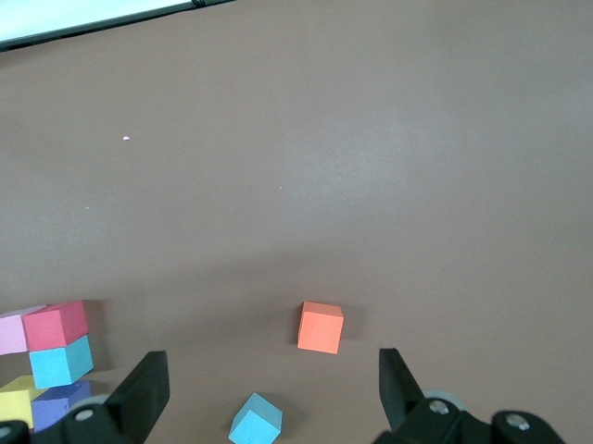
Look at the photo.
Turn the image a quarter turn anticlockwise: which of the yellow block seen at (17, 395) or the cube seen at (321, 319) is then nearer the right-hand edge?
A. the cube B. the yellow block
B

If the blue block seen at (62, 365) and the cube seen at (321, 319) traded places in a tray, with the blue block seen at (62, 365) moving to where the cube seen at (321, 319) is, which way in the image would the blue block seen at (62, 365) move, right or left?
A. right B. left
A

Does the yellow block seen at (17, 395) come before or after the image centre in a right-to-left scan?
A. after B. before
A

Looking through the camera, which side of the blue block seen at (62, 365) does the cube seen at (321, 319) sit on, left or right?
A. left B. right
B

